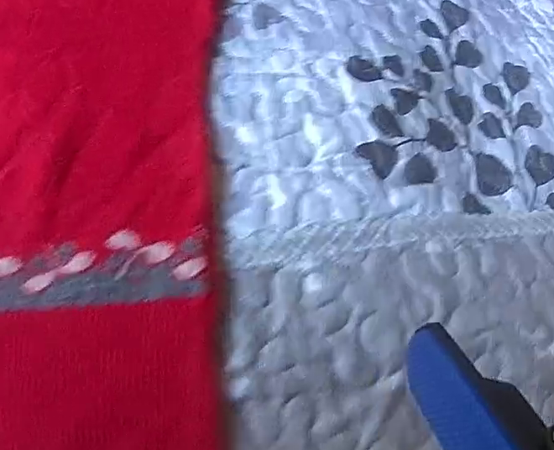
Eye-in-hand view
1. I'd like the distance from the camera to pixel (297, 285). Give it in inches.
That's 10.1 inches.
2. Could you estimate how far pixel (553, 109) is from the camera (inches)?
Its depth is about 12.7 inches.
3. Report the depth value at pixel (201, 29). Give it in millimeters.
About 311 millimeters.
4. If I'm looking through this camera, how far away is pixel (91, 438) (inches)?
Depth: 8.4 inches.
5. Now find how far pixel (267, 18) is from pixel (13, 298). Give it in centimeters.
approx 23.3 centimeters
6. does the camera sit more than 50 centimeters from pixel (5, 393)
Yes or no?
no
